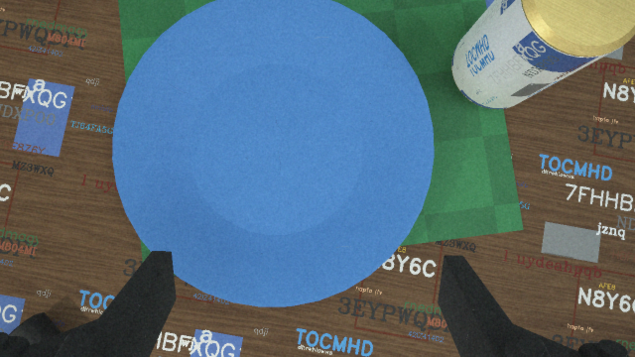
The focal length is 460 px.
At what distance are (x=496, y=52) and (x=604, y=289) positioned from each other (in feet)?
0.665

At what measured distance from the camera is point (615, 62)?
1.187ft

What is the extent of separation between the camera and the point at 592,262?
347 mm

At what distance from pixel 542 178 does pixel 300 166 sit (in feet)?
0.604

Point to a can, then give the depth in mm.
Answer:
[536, 46], 245 mm

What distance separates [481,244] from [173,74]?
0.259m

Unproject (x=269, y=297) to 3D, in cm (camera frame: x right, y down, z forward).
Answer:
(-3.3, 8.0, 31.5)

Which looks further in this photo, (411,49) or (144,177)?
(411,49)

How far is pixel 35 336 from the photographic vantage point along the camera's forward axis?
0.308 meters

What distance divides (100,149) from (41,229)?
72 millimetres

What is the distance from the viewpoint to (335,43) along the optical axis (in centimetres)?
34.1

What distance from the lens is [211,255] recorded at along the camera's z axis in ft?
1.064

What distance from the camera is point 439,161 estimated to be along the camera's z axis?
0.349 metres

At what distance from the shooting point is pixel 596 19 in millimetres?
234

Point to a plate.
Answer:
(273, 149)

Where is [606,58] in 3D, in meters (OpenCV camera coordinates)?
(0.226, -0.094, 0.362)

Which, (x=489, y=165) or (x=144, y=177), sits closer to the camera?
(x=144, y=177)

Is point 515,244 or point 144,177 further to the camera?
point 515,244

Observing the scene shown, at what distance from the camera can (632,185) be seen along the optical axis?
1.159 feet
